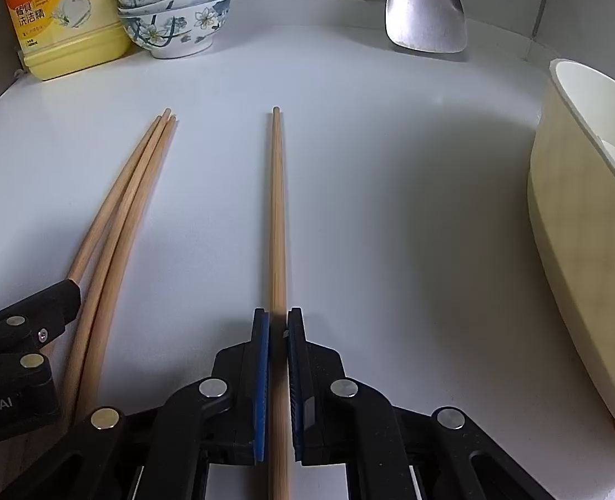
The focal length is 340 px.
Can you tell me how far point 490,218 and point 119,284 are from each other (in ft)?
0.63

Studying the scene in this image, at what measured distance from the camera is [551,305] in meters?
0.14

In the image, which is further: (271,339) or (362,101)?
(362,101)

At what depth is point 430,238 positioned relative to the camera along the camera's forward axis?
162mm

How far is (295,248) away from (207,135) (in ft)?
0.34

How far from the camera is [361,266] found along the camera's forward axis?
0.15m

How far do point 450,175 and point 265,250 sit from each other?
0.403 feet

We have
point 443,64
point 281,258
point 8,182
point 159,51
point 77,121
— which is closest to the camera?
point 281,258

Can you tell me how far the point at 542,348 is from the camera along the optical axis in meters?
0.13

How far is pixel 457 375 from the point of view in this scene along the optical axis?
121 millimetres

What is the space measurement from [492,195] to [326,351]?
6.00 inches

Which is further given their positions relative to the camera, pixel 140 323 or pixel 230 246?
pixel 230 246

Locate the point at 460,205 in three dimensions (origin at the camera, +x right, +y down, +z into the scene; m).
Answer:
(0.087, -0.024, 0.177)

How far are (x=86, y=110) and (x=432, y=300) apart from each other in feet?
0.96

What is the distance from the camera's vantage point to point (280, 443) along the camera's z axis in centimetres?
10.3

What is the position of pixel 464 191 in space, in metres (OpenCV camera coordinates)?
(0.094, -0.034, 0.185)

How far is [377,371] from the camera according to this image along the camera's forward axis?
0.400ft

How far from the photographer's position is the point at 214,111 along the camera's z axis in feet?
0.73

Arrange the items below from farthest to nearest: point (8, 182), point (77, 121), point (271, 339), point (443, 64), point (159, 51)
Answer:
point (443, 64) > point (159, 51) > point (77, 121) > point (8, 182) > point (271, 339)

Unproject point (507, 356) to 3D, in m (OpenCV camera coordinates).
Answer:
(0.088, 0.046, 0.126)

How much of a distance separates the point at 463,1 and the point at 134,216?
463 mm

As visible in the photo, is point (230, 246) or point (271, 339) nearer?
point (271, 339)

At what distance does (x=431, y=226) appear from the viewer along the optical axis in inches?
6.55
